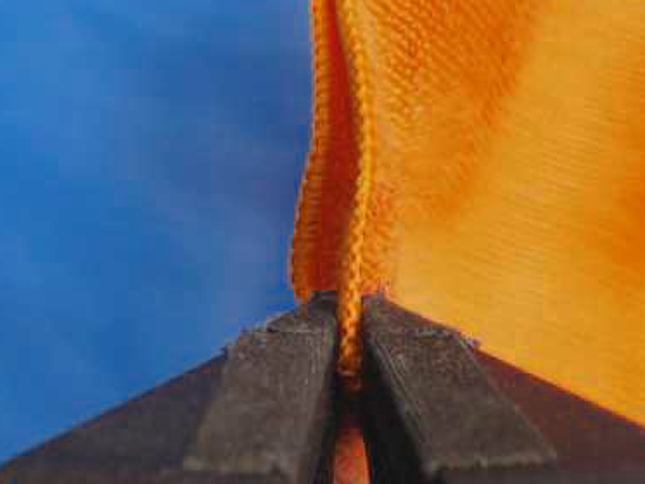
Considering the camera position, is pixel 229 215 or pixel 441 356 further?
pixel 229 215

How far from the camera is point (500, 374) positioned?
0.345 ft

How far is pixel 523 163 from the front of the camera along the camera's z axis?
245mm

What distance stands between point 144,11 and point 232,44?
0.087 ft

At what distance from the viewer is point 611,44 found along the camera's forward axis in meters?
0.26

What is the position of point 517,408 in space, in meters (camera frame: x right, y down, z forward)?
(0.017, 0.015, 0.095)

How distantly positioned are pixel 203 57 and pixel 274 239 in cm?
5.4

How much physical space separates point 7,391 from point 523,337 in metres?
0.12

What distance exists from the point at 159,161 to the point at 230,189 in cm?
2.0

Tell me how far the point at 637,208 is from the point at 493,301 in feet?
0.13

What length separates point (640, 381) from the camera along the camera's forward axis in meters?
0.23

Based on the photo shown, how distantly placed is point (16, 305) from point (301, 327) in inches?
6.05

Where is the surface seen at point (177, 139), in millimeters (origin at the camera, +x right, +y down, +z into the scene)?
(-36, -25, 272)

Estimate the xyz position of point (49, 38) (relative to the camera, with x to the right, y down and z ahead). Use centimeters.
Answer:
(-7.1, -5.3, 28.8)

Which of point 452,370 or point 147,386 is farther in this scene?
point 147,386

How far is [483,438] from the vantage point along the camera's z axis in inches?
3.53

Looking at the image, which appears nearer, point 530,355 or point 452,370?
point 452,370

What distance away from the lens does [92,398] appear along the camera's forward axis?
0.25 meters

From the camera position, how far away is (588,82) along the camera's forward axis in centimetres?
25.3

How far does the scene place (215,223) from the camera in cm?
26.2

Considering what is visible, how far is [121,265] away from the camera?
26.1 centimetres
